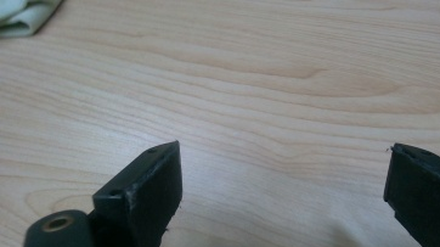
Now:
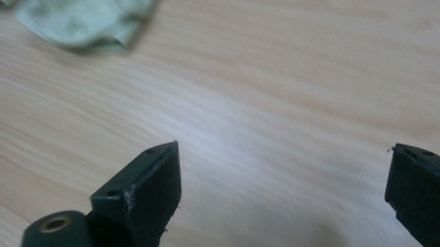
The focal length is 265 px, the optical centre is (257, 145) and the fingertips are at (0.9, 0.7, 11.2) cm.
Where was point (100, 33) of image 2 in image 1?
[3, 16]
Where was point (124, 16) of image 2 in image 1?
[30, 1]
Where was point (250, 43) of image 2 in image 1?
[159, 20]
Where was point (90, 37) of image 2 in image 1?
out of view
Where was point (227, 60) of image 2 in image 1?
[137, 35]
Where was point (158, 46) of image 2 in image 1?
[69, 29]
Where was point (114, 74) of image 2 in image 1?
[21, 53]
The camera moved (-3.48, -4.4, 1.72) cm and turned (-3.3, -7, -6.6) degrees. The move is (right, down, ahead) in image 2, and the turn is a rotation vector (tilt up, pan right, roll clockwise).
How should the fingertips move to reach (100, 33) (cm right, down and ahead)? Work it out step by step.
In image 1: (3, 16)
Lens distortion: small
Corrected for the turn = (3, 16) rotated by (3.3, 7, 6.6) degrees = (68, -15)
Shift in y = -15 - 33 = -48 px
Pixels from centre = -15 - 145 = -160 px
Depth = (focal length * move down - pixels from centre * move ahead) / shift = (265 * (-4.4) - (-160) * 1.72) / (-48) = (-1166 - (-275.2)) / (-48) = -890.8 / (-48) = 18.6 cm
Right of the camera ≈ -11.1 cm
Down from the camera ≈ -8.0 cm
Offset = (right, down, depth) - fingertips = (-11.1, -8.0, 18.6) - (0.9, 0.7, 11.2) = (-12.0, -8.7, 7.4) cm
If I closed now, would that point be between the fingertips? no
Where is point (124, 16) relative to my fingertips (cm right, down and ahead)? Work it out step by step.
In image 1: (30, 1)
Lens distortion: small
Corrected for the turn = (30, 1) rotated by (3.3, 7, 6.6) degrees = (92, -28)
Shift in y = -28 - 16 = -44 px
Pixels from centre = -28 - 145 = -173 px
Depth = (focal length * move down - pixels from centre * move ahead) / shift = (265 * (-4.4) - (-173) * 1.72) / (-44) = (-1166 - (-297.56)) / (-44) = -868.44 / (-44) = 19.7 cm
Right of the camera ≈ -9.9 cm
Down from the camera ≈ -9.8 cm
Offset = (right, down, depth) - fingertips = (-9.9, -9.8, 19.7) - (0.9, 0.7, 11.2) = (-10.8, -10.5, 8.5) cm
If I closed now, would that point be between the fingertips? no
